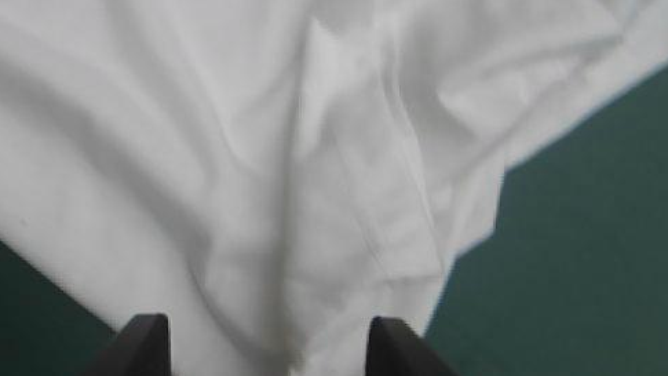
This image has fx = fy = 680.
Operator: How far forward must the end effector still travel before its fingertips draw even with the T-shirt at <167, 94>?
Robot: Approximately 17.0 cm.
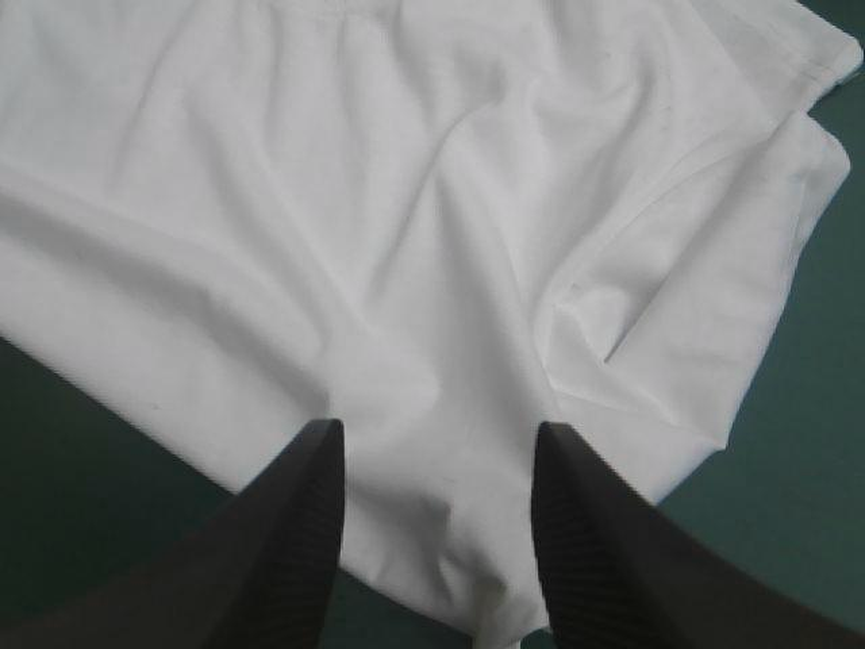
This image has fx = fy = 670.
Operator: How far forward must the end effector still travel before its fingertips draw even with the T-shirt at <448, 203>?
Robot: Approximately 18.1 cm.
